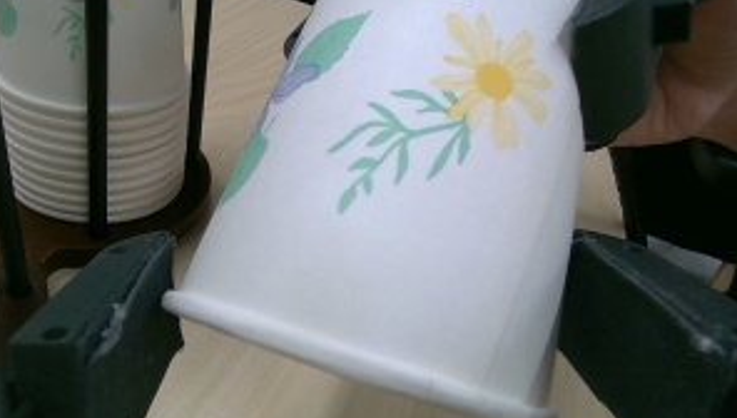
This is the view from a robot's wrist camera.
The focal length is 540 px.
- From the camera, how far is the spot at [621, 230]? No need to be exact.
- Maybe 35 centimetres.
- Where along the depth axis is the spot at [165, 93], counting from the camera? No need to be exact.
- I'd say 19 centimetres.
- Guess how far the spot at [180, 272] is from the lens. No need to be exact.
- Around 22 centimetres.
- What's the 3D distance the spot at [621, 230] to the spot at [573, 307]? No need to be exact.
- Roughly 29 centimetres.
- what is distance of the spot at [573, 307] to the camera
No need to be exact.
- Depth: 9 centimetres.
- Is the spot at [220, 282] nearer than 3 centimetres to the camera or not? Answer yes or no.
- No
